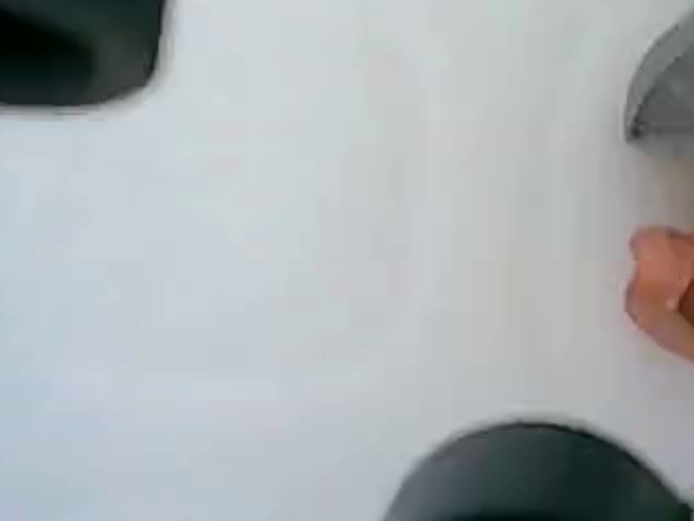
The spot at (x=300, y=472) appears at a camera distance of 11 in.
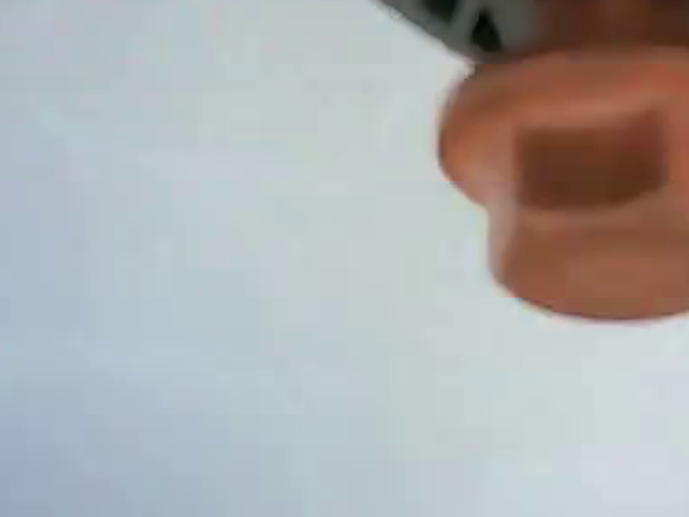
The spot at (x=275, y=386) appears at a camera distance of 9 in.
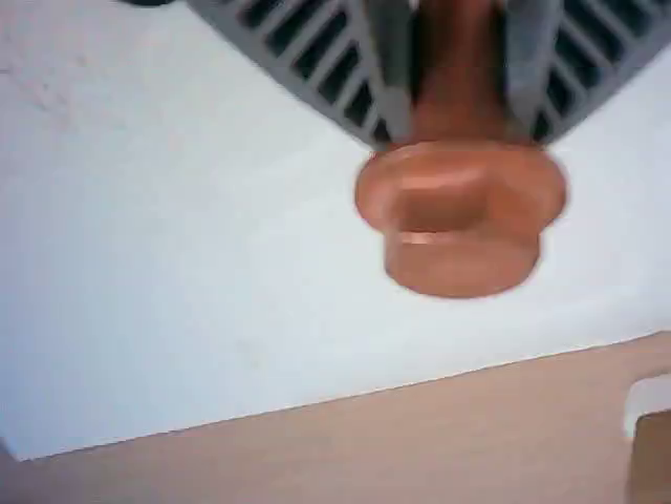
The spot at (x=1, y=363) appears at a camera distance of 10 in.
